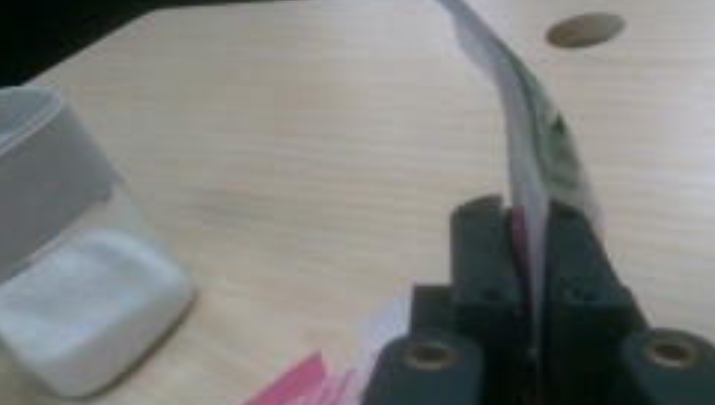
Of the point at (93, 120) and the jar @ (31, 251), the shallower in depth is the jar @ (31, 251).
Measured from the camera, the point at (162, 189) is 0.411 meters away.
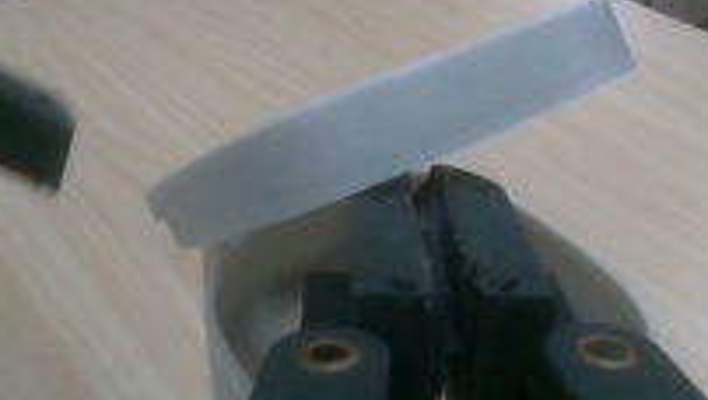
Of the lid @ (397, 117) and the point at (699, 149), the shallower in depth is the lid @ (397, 117).
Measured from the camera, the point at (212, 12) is 0.457 meters away.
